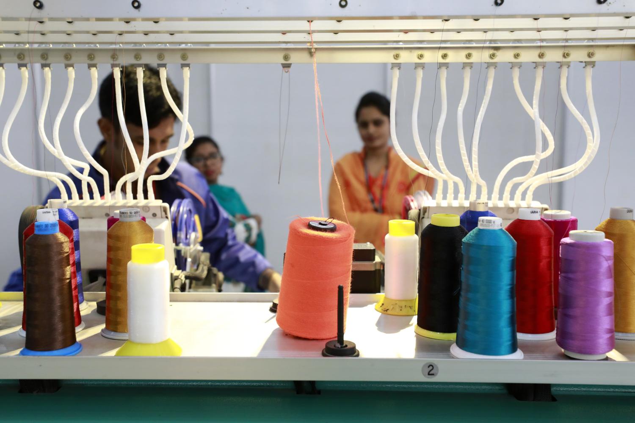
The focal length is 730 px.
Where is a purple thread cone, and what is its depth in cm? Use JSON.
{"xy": [586, 297], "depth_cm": 84.0}
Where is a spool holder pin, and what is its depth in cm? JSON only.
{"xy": [340, 341], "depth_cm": 87.2}
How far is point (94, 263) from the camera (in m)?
1.113
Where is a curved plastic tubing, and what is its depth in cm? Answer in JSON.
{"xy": [527, 157], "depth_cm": 111.5}
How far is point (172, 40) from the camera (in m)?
1.050
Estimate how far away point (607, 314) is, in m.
0.844
